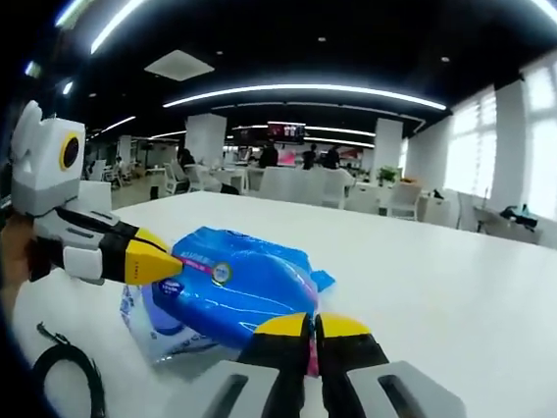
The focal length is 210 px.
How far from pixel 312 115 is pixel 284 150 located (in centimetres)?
249.6

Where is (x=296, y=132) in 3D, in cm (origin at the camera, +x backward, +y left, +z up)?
(-328.6, -27.3, 126.3)

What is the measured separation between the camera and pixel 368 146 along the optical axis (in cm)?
519.0

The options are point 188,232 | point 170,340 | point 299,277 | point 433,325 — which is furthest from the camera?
point 188,232

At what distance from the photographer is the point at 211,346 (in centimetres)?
16.0

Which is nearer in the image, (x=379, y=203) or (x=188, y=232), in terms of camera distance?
(x=188, y=232)

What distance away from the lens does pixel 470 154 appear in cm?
230.1

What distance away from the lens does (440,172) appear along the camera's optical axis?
11.422ft

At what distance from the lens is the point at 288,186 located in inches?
55.99

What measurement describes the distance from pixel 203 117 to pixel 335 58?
154.86 inches

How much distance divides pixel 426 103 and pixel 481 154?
5.737 ft

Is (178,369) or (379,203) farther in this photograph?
(379,203)

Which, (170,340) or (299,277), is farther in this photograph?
(170,340)

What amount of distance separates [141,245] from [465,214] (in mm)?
1931

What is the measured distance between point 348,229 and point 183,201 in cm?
67.1

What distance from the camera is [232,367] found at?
0.185 feet

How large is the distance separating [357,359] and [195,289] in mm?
116

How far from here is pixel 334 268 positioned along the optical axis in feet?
1.16

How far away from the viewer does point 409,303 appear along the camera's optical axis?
0.780ft

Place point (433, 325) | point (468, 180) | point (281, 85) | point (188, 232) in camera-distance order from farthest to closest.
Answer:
point (281, 85) > point (468, 180) > point (188, 232) > point (433, 325)

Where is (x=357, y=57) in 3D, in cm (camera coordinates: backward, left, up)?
(-253.2, -114.8, 249.4)

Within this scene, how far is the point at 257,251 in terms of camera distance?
150mm

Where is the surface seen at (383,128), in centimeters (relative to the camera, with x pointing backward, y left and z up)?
(-500.0, -287.0, 234.4)
